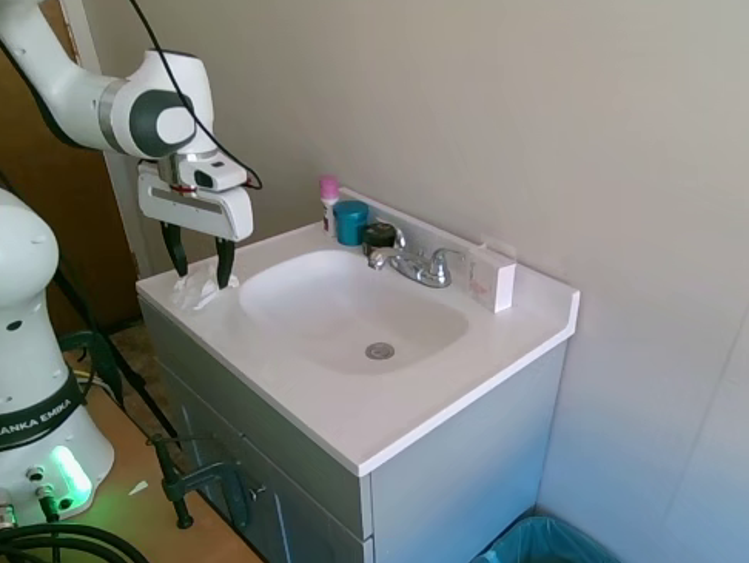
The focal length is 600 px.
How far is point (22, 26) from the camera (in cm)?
68.8
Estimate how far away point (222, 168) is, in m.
0.899
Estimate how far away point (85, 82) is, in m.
0.780
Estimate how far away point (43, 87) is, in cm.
75.8
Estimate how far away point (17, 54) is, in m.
0.716
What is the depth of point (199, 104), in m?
0.855
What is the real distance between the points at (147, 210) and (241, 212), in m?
0.183
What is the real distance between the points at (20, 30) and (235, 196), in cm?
30.5
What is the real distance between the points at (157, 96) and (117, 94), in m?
0.047
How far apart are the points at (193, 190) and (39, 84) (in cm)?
22.3
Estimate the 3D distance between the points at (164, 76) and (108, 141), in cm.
11.3
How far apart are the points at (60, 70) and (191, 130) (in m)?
0.161
